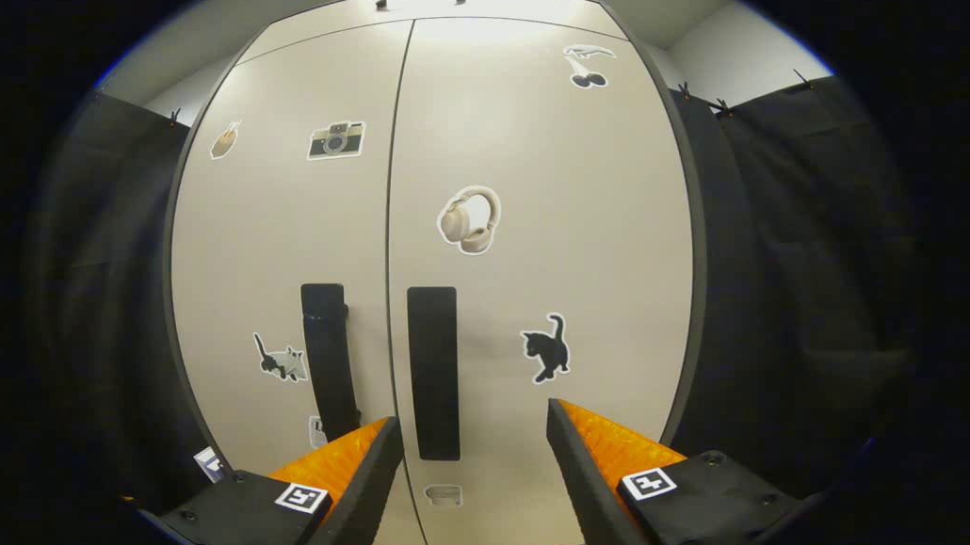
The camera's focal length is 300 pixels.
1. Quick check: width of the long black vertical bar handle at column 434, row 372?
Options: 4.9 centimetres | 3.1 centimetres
3.1 centimetres
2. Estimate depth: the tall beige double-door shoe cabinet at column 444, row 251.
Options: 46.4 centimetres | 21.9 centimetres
21.9 centimetres
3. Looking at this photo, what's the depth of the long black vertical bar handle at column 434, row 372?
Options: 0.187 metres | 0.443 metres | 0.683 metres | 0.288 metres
0.187 metres
